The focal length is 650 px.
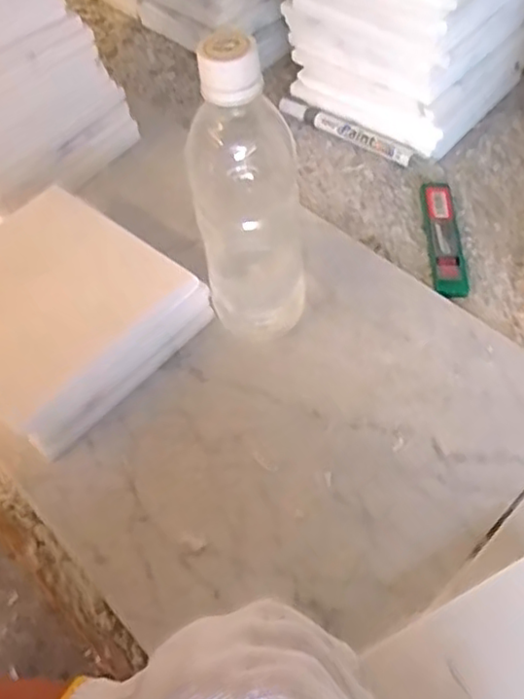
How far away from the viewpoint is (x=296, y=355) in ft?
1.489

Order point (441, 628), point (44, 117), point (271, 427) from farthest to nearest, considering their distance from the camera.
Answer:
point (44, 117) → point (271, 427) → point (441, 628)

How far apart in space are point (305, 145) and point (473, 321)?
0.809ft

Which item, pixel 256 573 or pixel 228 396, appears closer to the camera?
pixel 256 573

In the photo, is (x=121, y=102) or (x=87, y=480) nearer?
(x=87, y=480)

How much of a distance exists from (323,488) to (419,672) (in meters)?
0.111

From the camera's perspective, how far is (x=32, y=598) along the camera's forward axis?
1.179 metres

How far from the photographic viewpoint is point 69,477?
16.49 inches

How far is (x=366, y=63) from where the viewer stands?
21.38 inches

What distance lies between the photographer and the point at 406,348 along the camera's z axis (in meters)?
0.451

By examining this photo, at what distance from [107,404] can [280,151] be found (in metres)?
0.202

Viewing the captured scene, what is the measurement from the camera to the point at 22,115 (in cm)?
49.4

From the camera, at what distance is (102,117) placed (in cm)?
55.8

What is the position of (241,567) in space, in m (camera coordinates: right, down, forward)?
(-0.012, 0.125, 0.380)

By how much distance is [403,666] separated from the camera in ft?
1.104

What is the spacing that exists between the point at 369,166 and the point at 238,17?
0.667 ft

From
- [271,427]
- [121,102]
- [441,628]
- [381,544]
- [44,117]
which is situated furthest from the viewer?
[121,102]

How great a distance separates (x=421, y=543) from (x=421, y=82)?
1.151ft

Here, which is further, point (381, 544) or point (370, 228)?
point (370, 228)

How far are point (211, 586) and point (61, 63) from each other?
0.384 m

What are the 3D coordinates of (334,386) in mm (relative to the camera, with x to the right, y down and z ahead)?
(49, 25, 439)

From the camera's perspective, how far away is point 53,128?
0.529 m

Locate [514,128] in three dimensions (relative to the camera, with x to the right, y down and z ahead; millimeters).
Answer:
(230, -200, 588)
